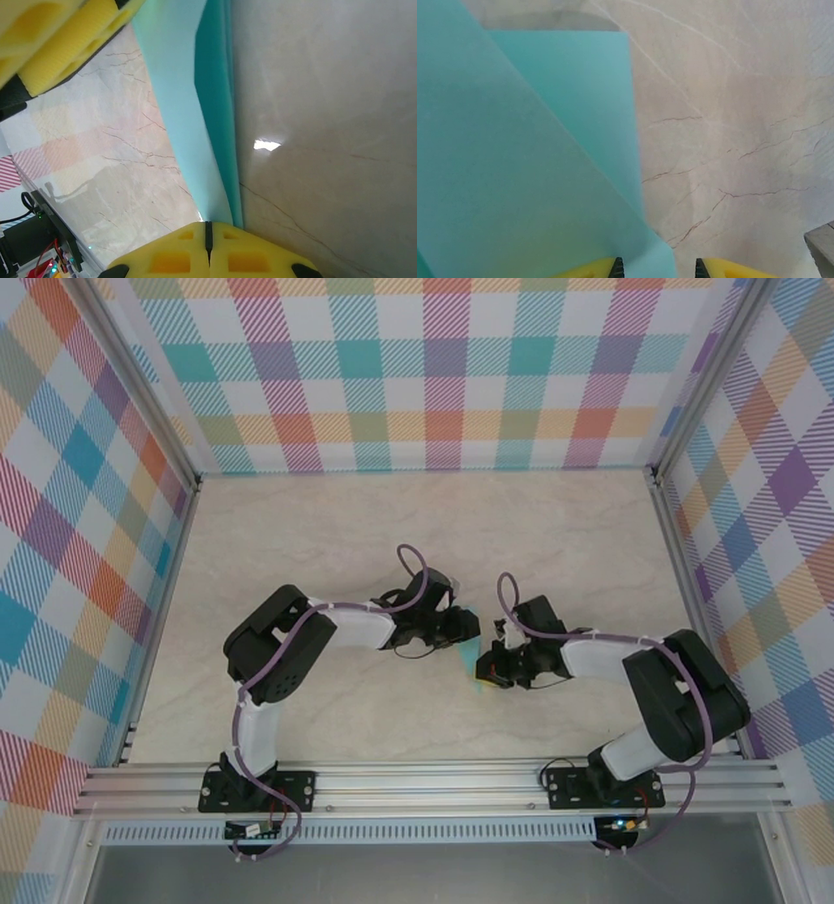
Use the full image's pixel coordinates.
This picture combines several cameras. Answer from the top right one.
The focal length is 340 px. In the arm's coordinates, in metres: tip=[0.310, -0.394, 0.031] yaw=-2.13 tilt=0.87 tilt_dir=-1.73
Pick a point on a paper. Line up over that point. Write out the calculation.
Paper: pixel (513, 197)
Going straight down, the gripper lands at: (628, 261)
Gap right in the picture ≈ -0.032 m
Gap up in the picture ≈ 0.027 m
Picture right, in the arm's axes = (cos(yaw), sin(yaw)) = (cos(-2.13), sin(-2.13)) = (-0.531, -0.848)
Picture up, in the arm's axes = (-sin(yaw), cos(yaw)) = (0.848, -0.531)
Move = gap right * picture right + gap up * picture up = -0.032 * (-0.531, -0.848) + 0.027 * (0.848, -0.531) = (0.040, 0.013) m
Target = tip + move = (0.310, -0.394) + (0.040, 0.013) = (0.350, -0.381) m
Distance to move = sqrt(0.040^2 + 0.013^2) = 0.042 m
Lined up before the move (within 0.02 m)? 0.042 >= 0.02, so no
